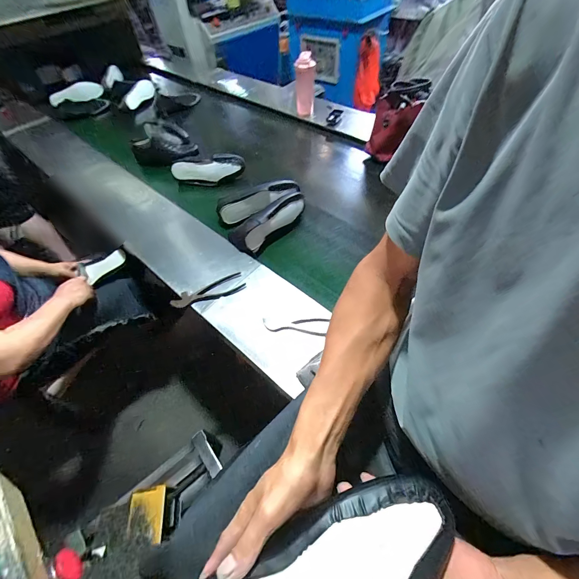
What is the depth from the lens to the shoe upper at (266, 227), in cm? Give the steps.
Edge pixels: (233, 245), (303, 195)
True size parallel to the image plane ≈ 26.8 cm
Apparent size = √((303 - 233)² + (245 - 195)²) = 86 px
Focal length ≈ 300 px
Depth = focal length · true size / apparent size = 300 · 26.8 / 86 = 93.5 cm
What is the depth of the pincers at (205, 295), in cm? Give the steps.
Edge pixels: (169, 304), (241, 276)
True size parallel to the image plane ≈ 20.4 cm
Apparent size = √((241 - 169)² + (304 - 276)²) = 77 px
Depth = focal length · true size / apparent size = 300 · 20.4 / 77 = 79.5 cm
